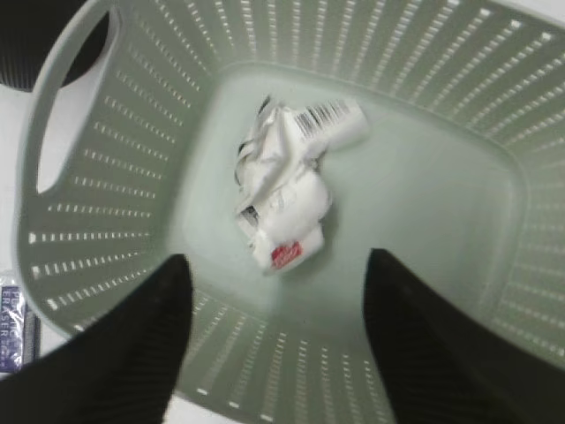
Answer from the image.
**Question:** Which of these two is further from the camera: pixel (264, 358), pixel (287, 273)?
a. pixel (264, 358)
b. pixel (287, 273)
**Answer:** b

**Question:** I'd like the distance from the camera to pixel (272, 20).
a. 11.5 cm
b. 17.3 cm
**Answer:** b

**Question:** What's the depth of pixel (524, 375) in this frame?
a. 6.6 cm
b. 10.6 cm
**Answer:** a

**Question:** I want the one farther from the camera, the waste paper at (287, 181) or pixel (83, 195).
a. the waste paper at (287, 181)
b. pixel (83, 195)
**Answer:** a

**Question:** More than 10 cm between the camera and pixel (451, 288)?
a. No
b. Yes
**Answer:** b

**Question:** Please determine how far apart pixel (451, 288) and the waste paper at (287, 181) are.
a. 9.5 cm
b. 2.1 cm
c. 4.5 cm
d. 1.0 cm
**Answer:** a

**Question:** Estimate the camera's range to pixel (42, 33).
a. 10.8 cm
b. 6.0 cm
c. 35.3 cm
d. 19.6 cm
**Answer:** d

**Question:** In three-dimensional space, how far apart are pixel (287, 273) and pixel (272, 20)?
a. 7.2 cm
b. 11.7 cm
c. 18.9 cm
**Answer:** b

